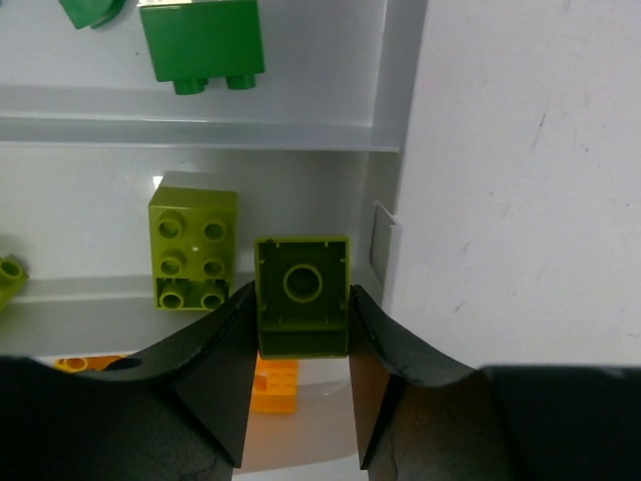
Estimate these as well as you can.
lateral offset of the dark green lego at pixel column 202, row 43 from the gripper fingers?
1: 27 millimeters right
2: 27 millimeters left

2: 27 millimeters left

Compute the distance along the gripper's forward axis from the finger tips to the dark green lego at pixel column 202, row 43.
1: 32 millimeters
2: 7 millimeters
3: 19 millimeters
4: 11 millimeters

1: 32 millimeters

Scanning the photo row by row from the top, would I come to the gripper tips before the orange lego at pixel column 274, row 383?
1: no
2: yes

2: yes

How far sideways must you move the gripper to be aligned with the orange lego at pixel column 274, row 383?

18 millimeters left.

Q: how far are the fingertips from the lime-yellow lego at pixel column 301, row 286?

10 millimeters.

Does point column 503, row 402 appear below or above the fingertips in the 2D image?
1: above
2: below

2: below

